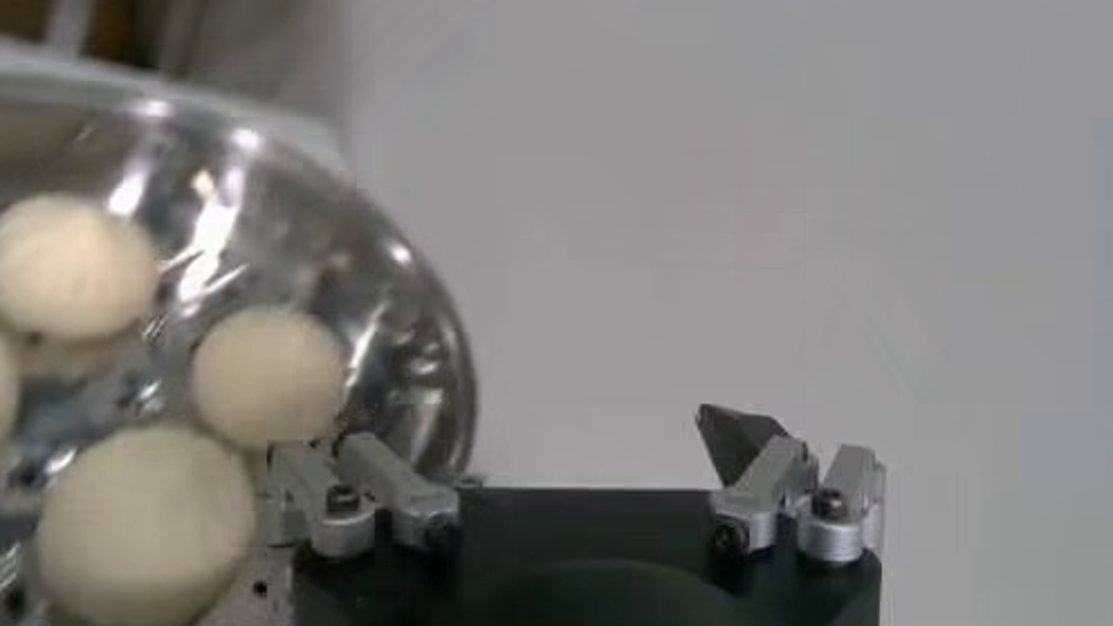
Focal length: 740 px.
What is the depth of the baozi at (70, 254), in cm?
34.6
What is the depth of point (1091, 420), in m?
0.297
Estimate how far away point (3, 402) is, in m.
0.282
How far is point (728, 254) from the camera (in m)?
0.450
